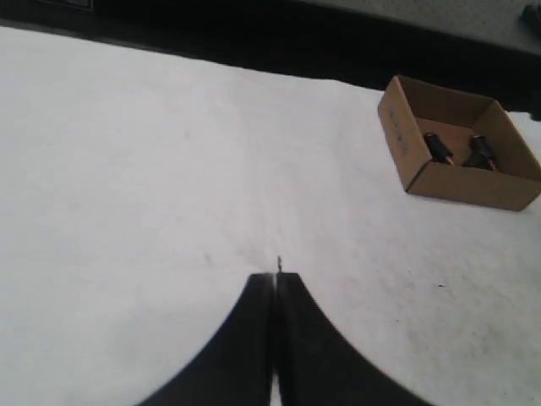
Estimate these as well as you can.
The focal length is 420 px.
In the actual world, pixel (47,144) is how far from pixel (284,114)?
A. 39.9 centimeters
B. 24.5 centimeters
B.
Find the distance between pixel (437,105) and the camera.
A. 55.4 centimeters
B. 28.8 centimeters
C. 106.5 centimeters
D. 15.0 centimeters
A.
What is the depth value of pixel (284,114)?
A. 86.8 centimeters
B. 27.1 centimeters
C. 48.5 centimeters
C.
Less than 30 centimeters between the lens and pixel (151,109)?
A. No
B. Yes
A.
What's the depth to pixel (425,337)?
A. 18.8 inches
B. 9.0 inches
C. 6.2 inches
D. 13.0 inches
D.
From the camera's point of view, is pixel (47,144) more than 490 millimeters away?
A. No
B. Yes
A.
